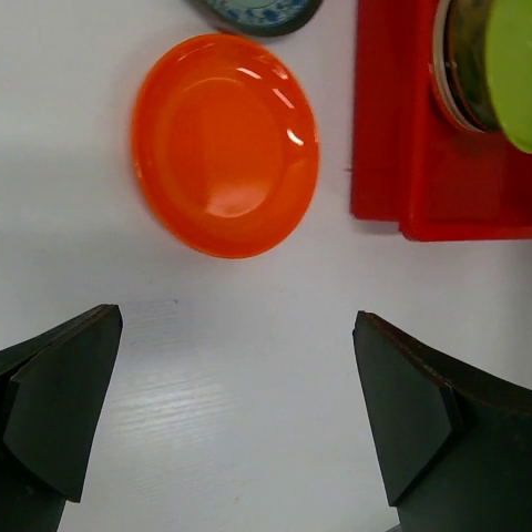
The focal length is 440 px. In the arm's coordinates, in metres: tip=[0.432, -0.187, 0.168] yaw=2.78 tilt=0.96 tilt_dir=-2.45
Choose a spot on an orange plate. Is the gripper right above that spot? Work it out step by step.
Orange plate: pixel (225, 141)
Spot straight below the gripper: (102, 278)
Error right in the image ~ 0.086 m
Error up in the image ~ 0.093 m
Image right, in the arm's axes = (cos(yaw), sin(yaw)) = (cos(2.78), sin(2.78)) = (-0.935, 0.354)
Image up, in the arm's axes = (-sin(yaw), cos(yaw)) = (-0.354, -0.935)
Move = error right * image right + error up * image up = 0.086 * (-0.935, 0.354) + 0.093 * (-0.354, -0.935) = (-0.113, -0.057) m
Goal = tip + move = (0.432, -0.187) + (-0.113, -0.057) = (0.319, -0.244) m
Distance to move = sqrt((-0.113)**2 + (-0.057)**2) = 0.127 m
Lined up (within 0.02 m)? 0.127 >= 0.02, so no
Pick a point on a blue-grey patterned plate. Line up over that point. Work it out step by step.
Blue-grey patterned plate: pixel (253, 17)
Spot straight below the gripper: (102, 278)
Error right in the image ~ 0.105 m
Error up in the image ~ 0.183 m
Image right, in the arm's axes = (cos(yaw), sin(yaw)) = (cos(2.78), sin(2.78)) = (-0.935, 0.354)
Image up, in the arm's axes = (-sin(yaw), cos(yaw)) = (-0.354, -0.935)
Move = error right * image right + error up * image up = 0.105 * (-0.935, 0.354) + 0.183 * (-0.354, -0.935) = (-0.163, -0.134) m
Goal = tip + move = (0.432, -0.187) + (-0.163, -0.134) = (0.269, -0.321) m
Distance to move = sqrt((-0.163)**2 + (-0.134)**2) = 0.211 m
Lined up before moving (within 0.02 m)? 0.211 >= 0.02, so no
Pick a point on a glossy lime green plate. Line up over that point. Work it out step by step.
Glossy lime green plate: pixel (525, 49)
Spot straight below the gripper: (102, 278)
Error right in the image ~ 0.368 m
Error up in the image ~ 0.202 m
Image right, in the arm's axes = (cos(yaw), sin(yaw)) = (cos(2.78), sin(2.78)) = (-0.935, 0.354)
Image up, in the arm's axes = (-sin(yaw), cos(yaw)) = (-0.354, -0.935)
Move = error right * image right + error up * image up = 0.368 * (-0.935, 0.354) + 0.202 * (-0.354, -0.935) = (-0.416, -0.059) m
Goal = tip + move = (0.432, -0.187) + (-0.416, -0.059) = (0.016, -0.246) m
Distance to move = sqrt((-0.416)**2 + (-0.059)**2) = 0.420 m
Lined up before moving (within 0.02 m)? 0.420 >= 0.02, so no
